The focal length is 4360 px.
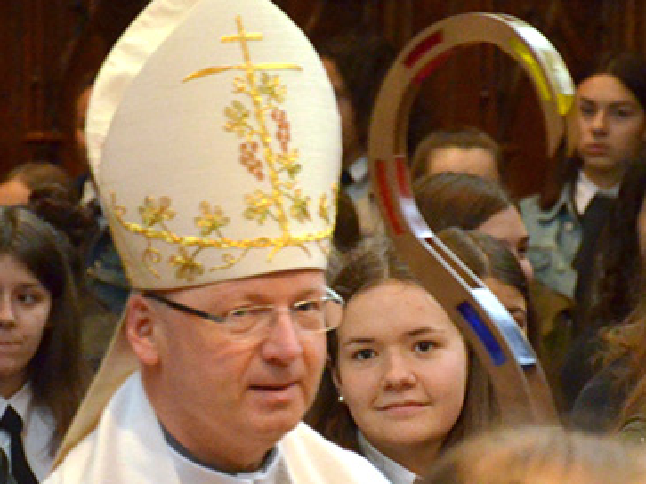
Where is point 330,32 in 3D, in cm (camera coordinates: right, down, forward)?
(3, -84, 1760)

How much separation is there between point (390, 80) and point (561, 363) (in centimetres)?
642

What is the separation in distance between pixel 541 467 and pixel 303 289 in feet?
9.43

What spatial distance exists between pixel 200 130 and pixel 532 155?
1054 centimetres

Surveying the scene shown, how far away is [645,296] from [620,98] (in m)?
5.35

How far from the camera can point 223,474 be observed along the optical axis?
21.0 feet

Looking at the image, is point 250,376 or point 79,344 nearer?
point 250,376

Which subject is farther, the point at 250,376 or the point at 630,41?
the point at 630,41

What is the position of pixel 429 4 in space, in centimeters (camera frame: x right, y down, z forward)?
(43, -96, 1768)

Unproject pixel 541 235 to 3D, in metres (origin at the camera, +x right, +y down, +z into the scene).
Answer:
(0.72, -0.02, 14.39)

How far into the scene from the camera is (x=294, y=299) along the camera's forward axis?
21.2 ft

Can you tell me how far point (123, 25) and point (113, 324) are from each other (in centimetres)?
634

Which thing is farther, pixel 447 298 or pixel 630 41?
pixel 630 41

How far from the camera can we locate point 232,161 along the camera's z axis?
670 cm

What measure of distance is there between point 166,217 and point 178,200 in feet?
0.14

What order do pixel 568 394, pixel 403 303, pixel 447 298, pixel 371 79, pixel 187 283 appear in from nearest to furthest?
pixel 447 298, pixel 187 283, pixel 403 303, pixel 568 394, pixel 371 79

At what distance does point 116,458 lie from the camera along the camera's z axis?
20.7 ft

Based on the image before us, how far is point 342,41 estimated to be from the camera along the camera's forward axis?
15989mm

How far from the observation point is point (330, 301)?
22.0 ft

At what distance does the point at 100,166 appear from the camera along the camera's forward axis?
6.92 metres

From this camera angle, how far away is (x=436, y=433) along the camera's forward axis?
28.4 feet

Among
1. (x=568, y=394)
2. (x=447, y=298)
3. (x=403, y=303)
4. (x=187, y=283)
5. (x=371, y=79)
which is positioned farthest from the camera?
(x=371, y=79)

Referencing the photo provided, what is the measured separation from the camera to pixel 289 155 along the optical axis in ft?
22.3
